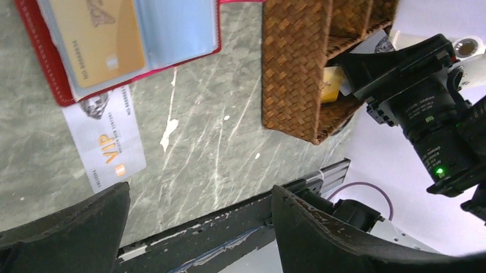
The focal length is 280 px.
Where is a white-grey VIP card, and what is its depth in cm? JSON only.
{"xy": [99, 118], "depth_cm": 21.8}
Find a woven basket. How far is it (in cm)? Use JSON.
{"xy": [313, 28], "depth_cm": 26.6}
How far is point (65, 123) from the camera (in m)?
0.20
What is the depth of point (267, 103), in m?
0.35
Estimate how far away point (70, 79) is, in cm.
18.2
